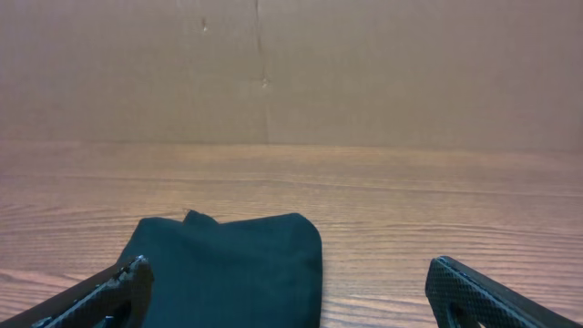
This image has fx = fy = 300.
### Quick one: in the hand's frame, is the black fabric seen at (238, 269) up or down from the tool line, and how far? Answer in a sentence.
Go 121 mm down.

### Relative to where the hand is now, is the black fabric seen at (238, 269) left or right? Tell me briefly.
Left, as far as I can tell.

